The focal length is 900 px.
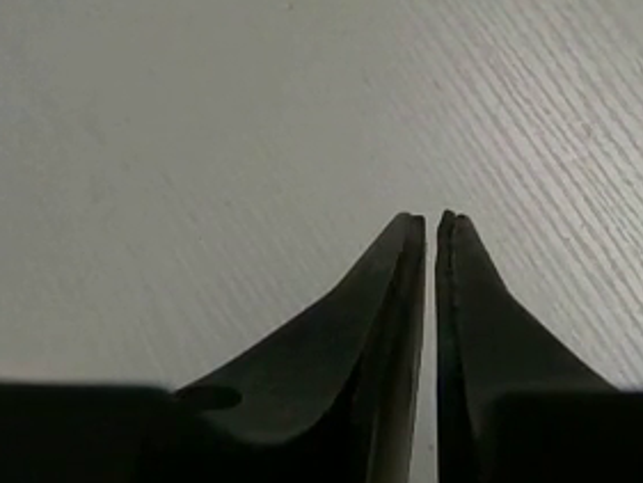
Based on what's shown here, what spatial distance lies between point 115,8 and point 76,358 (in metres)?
0.127

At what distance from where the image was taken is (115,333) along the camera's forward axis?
32.7 cm

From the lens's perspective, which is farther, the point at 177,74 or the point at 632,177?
the point at 177,74

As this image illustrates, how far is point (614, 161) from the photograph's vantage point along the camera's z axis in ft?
0.969

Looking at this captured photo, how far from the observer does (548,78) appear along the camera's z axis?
30.4 cm

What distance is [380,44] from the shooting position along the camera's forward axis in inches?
12.54

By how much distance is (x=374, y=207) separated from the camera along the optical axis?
31.2 centimetres

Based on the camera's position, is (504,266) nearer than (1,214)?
Yes

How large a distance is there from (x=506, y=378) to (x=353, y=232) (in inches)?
9.07

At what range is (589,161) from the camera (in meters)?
0.297

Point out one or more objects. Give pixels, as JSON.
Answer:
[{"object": "bare table", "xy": [429, 227]}]

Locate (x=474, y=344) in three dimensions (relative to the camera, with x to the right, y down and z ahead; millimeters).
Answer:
(16, 10, 92)

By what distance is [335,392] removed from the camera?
0.081m

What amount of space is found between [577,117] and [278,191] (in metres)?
0.108

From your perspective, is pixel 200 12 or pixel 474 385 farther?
pixel 200 12

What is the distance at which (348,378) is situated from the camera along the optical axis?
0.278 feet

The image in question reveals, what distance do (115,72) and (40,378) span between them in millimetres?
110

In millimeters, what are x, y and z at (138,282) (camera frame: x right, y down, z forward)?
(-62, 13, 327)
